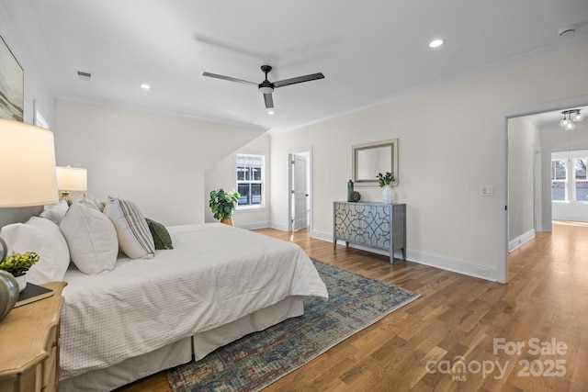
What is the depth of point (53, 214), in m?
1.778
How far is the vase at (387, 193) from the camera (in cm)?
393.9
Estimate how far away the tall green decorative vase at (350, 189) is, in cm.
459.4
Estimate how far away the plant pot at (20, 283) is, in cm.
97.8
